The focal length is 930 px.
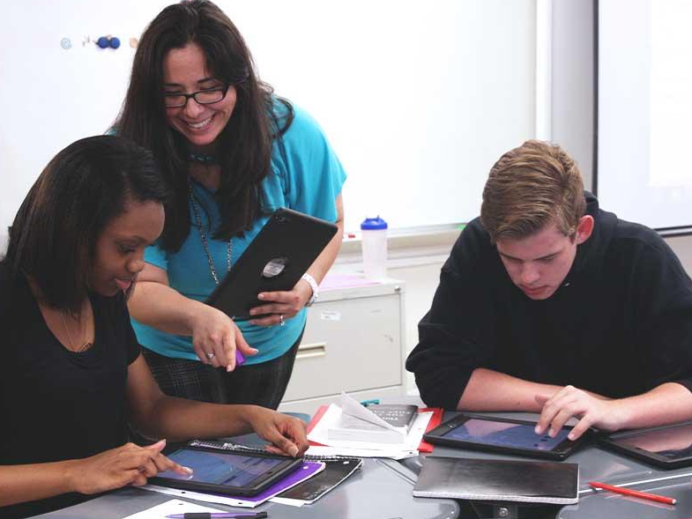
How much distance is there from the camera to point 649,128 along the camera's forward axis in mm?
3680

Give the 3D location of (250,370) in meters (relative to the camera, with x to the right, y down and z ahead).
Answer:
(-0.18, 0.21, 1.79)

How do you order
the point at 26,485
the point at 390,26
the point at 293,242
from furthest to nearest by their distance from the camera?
the point at 390,26 → the point at 293,242 → the point at 26,485

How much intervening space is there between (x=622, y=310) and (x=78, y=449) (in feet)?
3.16

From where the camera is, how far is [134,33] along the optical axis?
2.89 m

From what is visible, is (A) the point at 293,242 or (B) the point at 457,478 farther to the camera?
(A) the point at 293,242

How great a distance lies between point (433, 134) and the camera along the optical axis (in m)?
3.44

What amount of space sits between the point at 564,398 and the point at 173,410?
2.06 feet

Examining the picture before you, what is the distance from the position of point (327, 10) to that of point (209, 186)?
1.62m

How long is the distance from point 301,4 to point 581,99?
1.18 meters

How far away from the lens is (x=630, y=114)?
11.9ft

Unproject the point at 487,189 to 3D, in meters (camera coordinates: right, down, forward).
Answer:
(0.24, -0.12, 1.58)

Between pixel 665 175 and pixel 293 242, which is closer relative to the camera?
pixel 293 242

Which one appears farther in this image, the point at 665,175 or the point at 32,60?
the point at 665,175

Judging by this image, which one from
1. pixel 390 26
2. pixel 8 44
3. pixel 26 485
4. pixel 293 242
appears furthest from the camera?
pixel 390 26

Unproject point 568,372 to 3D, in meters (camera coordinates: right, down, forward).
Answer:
(0.40, 0.21, 1.72)

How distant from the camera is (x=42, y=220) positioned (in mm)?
1253

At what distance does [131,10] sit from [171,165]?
4.61 ft

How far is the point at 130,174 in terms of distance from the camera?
130cm

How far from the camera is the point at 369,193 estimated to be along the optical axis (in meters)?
3.35

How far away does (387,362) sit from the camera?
302cm

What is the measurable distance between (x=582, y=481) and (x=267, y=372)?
70 centimetres

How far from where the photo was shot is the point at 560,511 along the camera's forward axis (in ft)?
3.98
